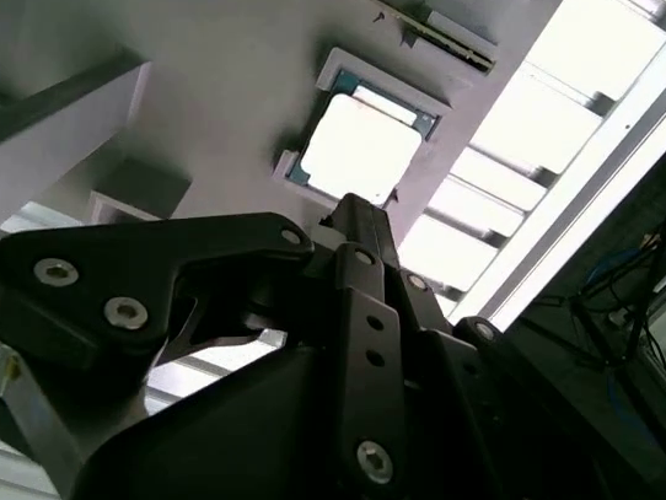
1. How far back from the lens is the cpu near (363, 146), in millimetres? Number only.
210
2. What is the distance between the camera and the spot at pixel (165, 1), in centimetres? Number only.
19.6
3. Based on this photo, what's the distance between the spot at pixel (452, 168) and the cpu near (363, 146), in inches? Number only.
2.1
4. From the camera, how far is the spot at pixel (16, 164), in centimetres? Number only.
13.2
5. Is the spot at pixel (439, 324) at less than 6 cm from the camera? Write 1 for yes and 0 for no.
0
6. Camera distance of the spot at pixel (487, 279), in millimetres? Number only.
273
